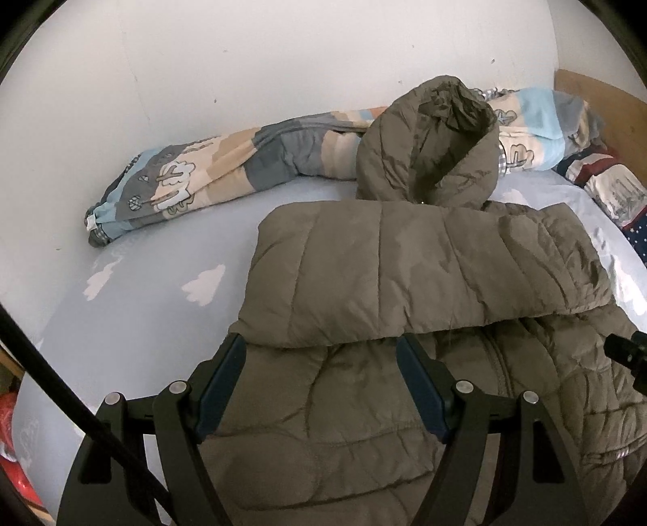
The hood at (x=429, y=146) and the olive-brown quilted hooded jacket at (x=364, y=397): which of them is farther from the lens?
the hood
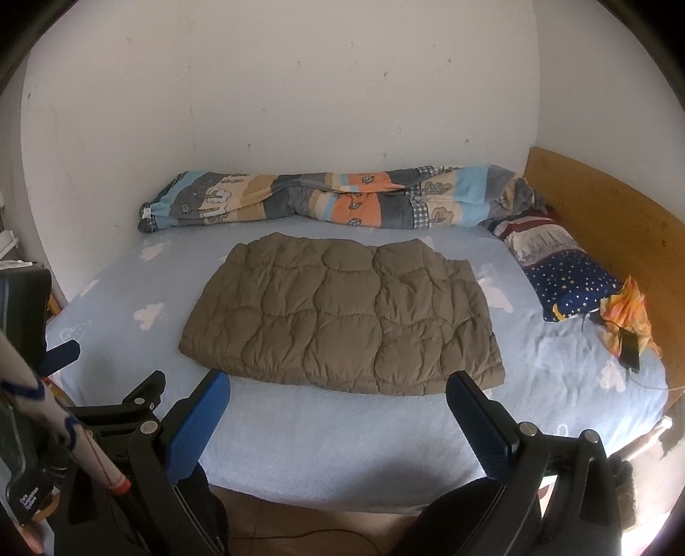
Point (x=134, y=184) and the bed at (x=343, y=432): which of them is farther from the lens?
point (x=134, y=184)
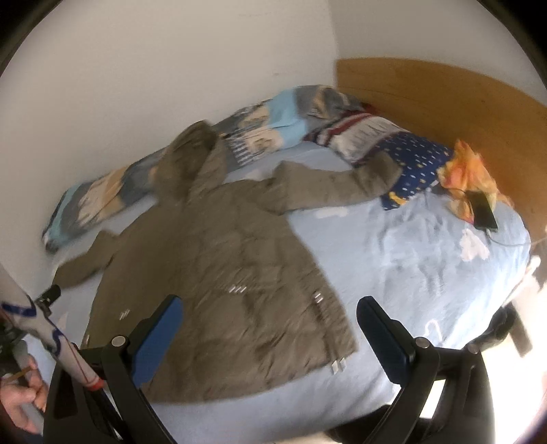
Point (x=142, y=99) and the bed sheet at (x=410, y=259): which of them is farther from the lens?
point (x=142, y=99)
